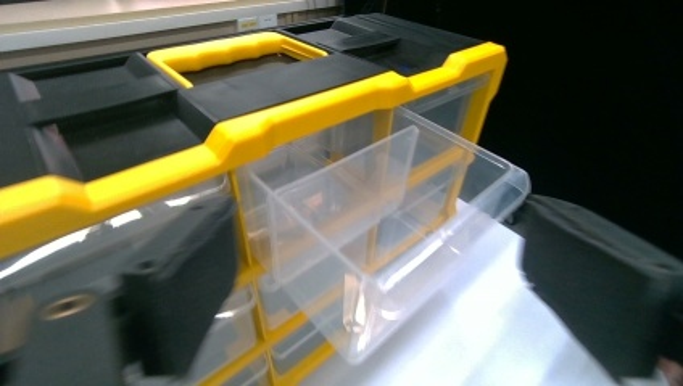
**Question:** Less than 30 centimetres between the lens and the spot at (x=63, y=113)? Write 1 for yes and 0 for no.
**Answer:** 1

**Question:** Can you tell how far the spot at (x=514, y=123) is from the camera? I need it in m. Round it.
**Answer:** 1.27 metres

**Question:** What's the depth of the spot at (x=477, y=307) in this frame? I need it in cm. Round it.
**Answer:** 46 centimetres

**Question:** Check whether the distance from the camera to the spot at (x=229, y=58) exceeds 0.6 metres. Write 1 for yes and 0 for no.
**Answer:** 0

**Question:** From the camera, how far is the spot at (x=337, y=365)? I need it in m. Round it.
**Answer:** 0.39 metres

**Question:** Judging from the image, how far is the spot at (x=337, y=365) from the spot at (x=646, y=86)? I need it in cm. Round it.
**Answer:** 113 centimetres

